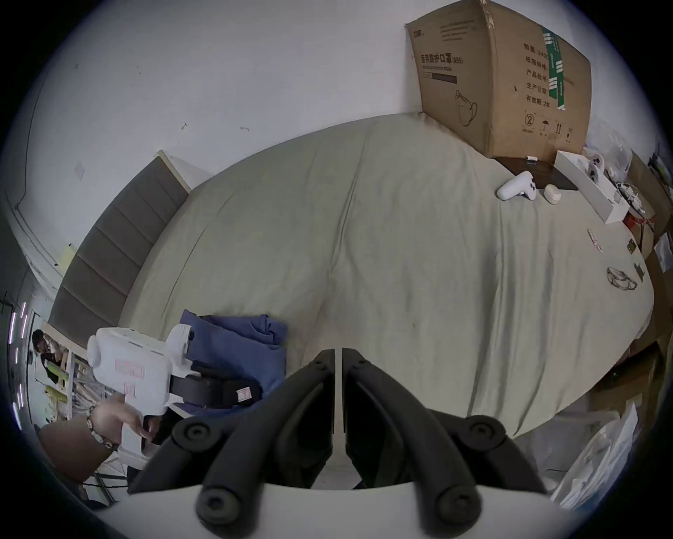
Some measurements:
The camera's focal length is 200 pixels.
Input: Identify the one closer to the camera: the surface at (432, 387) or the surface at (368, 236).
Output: the surface at (432, 387)
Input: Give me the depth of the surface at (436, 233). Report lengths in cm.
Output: 30.7 cm
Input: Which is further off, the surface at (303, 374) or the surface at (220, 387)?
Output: the surface at (220, 387)
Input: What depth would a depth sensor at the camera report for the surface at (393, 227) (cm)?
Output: 33.9 cm
